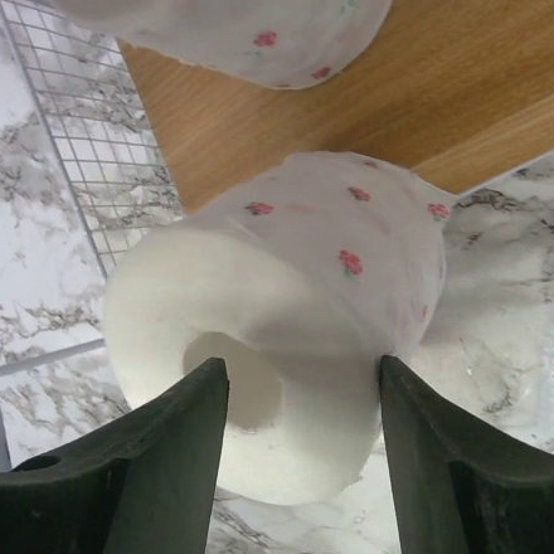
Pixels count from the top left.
### So to get the white roll at x=306, y=276 to the flower-printed paper towel roll at x=283, y=44, are we moving it closer to the camera or farther from the camera?
farther

### Is the white roll more than 0.048 m off the line the gripper points along? Yes or no?
No.

### To land on the flower-printed paper towel roll at x=283, y=44, should the white roll at x=306, y=276 move up or down on screen?
up

